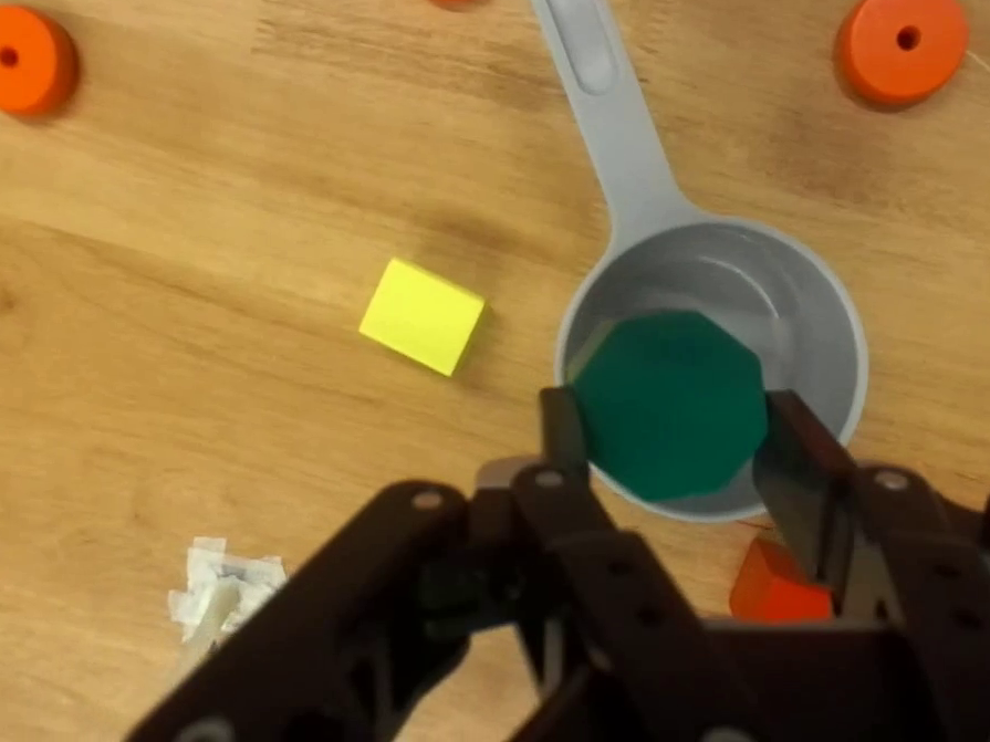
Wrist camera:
The green octagonal block at pixel (667, 377) less wide than 9.2 cm?
a: Yes
b: No
Answer: a
Check whether the yellow block at pixel (421, 315) measures more than 6.3 cm from side to side.
a: No
b: Yes
Answer: a
Which has more distance from the camera: the yellow block at pixel (421, 315) or the grey cup?
a: the grey cup
b: the yellow block
Answer: b
